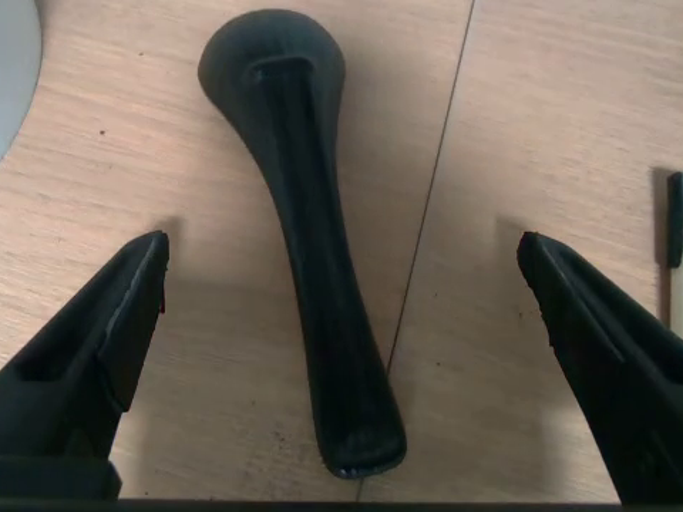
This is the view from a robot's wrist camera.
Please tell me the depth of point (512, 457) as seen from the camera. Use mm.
About 129 millimeters
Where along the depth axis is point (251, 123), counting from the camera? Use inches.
About 5.3 inches
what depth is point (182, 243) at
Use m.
About 0.138 meters
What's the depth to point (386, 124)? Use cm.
About 15.4 centimeters
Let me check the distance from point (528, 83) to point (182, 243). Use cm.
About 12.6 centimeters
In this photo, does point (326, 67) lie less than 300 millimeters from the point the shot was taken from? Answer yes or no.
Yes
